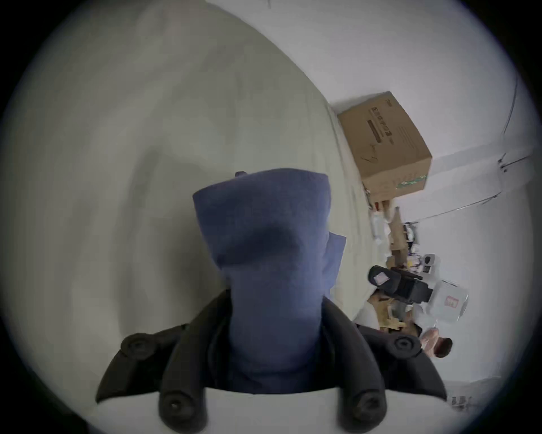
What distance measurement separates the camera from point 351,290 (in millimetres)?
336

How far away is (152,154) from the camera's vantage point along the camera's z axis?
9.8 cm

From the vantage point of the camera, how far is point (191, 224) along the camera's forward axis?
116mm

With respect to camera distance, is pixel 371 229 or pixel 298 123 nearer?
pixel 298 123

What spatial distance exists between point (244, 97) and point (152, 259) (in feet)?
0.795

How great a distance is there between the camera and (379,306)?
3.359 ft

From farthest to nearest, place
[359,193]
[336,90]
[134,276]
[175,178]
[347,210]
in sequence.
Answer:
[336,90] > [359,193] > [347,210] > [175,178] > [134,276]

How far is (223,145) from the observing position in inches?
6.07

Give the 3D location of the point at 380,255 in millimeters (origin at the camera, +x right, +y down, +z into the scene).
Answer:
(663, 231, 812)

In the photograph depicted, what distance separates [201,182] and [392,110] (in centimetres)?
126.4

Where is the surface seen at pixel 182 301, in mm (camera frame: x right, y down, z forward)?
(-65, 61, 96)

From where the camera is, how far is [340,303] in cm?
27.7

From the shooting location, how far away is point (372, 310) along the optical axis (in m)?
0.429

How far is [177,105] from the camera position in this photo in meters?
0.117

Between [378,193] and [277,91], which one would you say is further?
[378,193]

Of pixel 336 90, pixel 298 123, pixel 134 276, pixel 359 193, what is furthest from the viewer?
pixel 336 90

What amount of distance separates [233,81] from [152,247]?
25.5cm

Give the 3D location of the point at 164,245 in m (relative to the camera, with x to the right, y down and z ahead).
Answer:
(-0.076, 0.020, 0.097)

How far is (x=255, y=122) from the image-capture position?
0.666 feet

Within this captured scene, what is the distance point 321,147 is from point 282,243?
39.8cm

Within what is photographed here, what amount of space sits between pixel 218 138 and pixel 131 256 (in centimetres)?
13.6

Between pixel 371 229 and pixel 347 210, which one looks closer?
pixel 347 210

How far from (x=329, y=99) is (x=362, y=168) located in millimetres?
554
